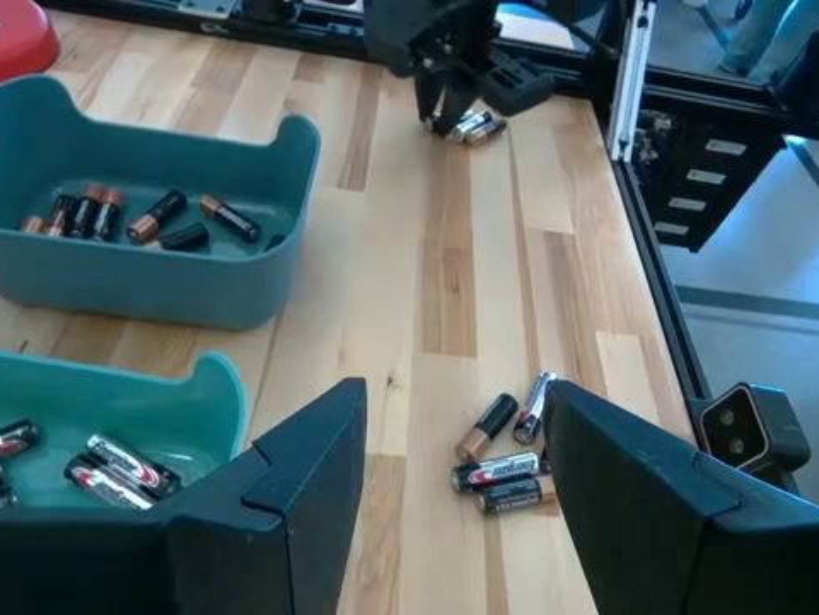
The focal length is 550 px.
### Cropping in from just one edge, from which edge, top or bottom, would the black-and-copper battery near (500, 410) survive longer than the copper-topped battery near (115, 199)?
top

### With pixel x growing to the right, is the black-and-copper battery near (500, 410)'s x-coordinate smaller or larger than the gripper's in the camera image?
larger

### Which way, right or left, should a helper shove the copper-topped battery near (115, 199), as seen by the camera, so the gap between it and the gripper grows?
left

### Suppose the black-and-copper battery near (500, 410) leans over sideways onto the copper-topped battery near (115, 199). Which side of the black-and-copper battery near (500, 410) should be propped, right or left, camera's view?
left

